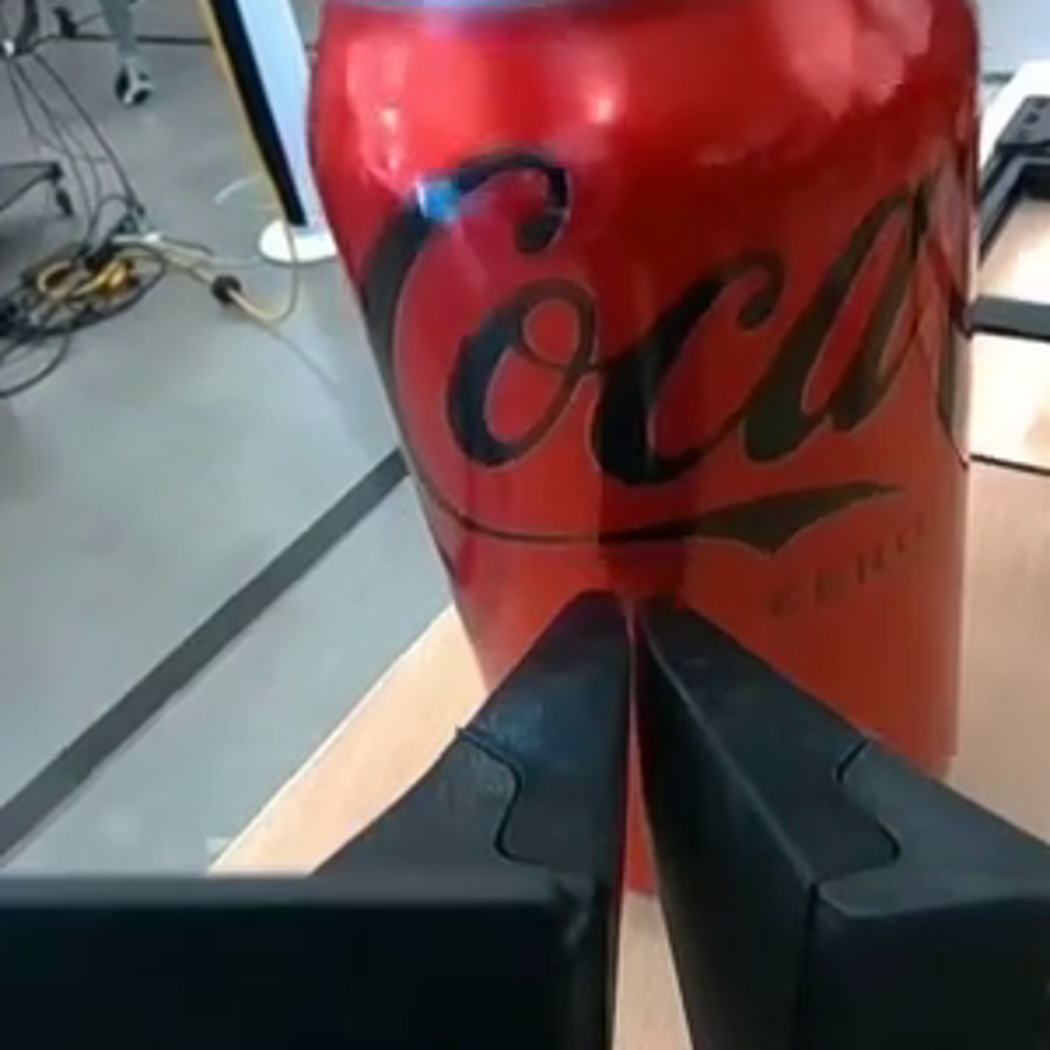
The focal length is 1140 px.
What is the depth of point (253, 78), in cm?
238.8
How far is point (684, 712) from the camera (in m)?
0.08
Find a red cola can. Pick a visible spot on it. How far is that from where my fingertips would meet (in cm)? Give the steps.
Where the fingertips would meet: at (630, 642), depth ~ 11.0 cm
Red cola can: at (649, 68), depth ~ 8.6 cm
Ahead = object depth - fingertip depth = 8.6 - 11.0 = -2.4 cm
Right of the fingertips ~ -0.1 cm
Down from the fingertips ~ -4.7 cm
Straight-line distance = sqrt(ahead**2 + right**2 + down**2) = sqrt((-2.4)**2 + (-0.1)**2 + (-4.7)**2) = 5.3 cm
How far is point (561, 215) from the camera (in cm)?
8.9
